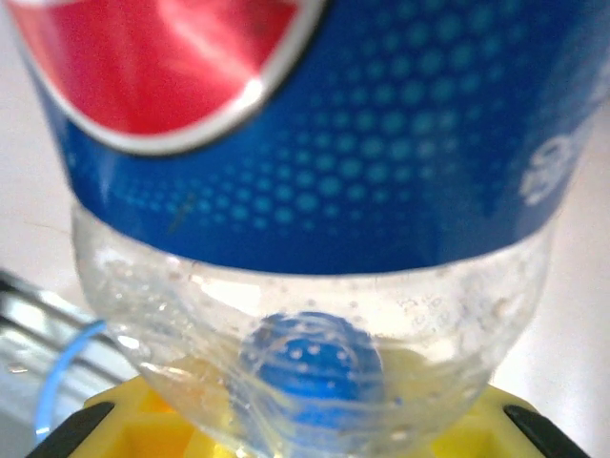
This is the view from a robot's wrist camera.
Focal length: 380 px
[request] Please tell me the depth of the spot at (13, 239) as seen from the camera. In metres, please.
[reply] 0.277 meters
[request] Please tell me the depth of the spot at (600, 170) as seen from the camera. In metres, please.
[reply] 0.184 meters
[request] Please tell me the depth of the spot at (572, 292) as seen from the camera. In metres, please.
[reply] 0.199 meters
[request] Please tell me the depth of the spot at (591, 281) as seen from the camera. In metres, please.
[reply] 0.196 meters
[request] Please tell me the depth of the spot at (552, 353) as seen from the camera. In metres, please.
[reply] 0.208 meters
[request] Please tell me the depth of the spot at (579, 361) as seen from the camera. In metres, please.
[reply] 0.206 meters
